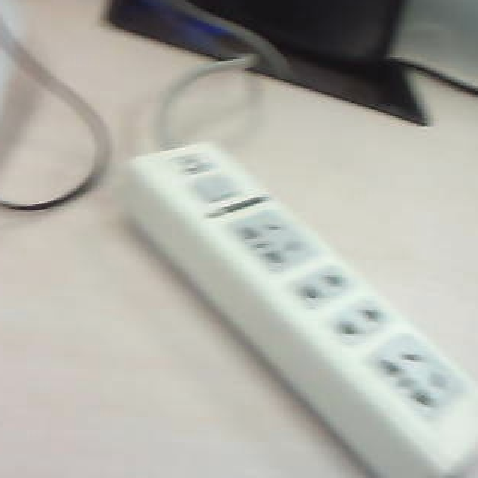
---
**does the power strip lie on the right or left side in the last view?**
right

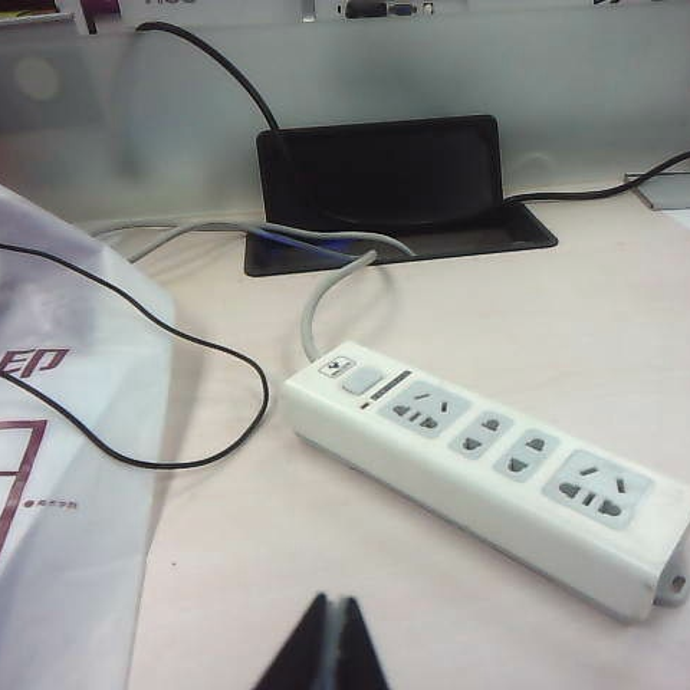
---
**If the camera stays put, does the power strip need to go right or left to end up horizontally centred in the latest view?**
left

